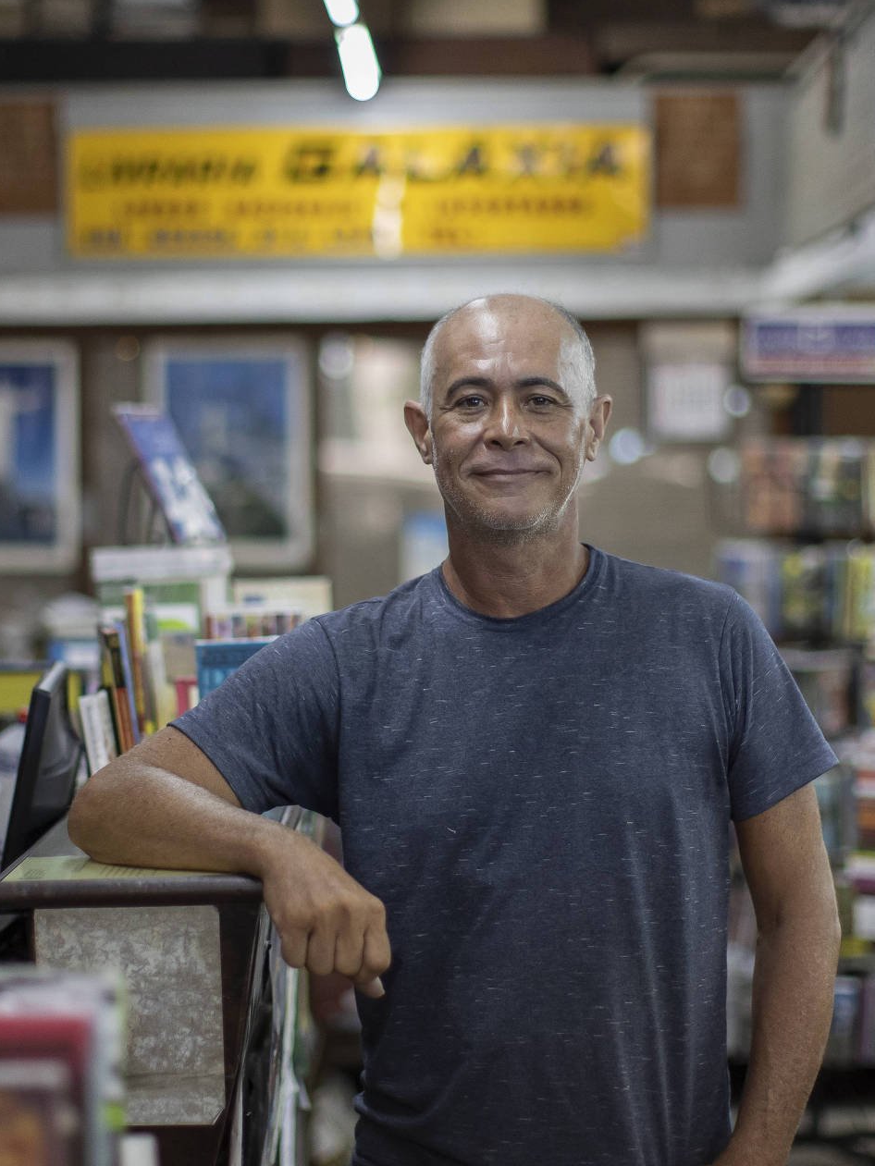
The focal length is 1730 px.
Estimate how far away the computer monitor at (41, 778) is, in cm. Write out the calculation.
Edge pixels: (57, 662), (21, 857)
Real size: about 27.9 cm
Size in the image = sqrt((57 - 21)^2 + (857 - 662)^2) = 198 px
Distance = focal length * real size / size in the image = 1730 * 27.9 / 198 = 243.8 cm
